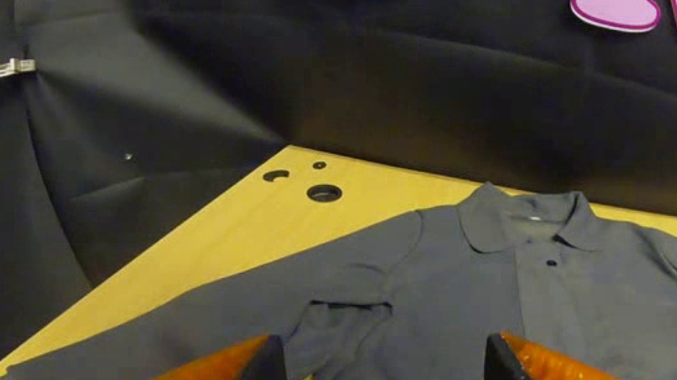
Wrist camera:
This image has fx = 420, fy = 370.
Next, the distance between the spot at (x=479, y=252) and the spot at (x=665, y=80). Give it in centimeters. Round it. Answer in JSON.
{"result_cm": 36}
Camera distance of the spot at (x=596, y=133)? Give it in centimeters. Round it. Answer in JSON.
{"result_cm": 50}
Distance between the spot at (x=668, y=234) and the spot at (x=611, y=341) please
Give it in centimeters. Round it. Answer in JSON.
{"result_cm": 27}
I'm trying to figure out if the spot at (x=479, y=252) or the spot at (x=611, y=341) is closer to the camera. Which? Answer in JSON.
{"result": "spot at (x=611, y=341)"}
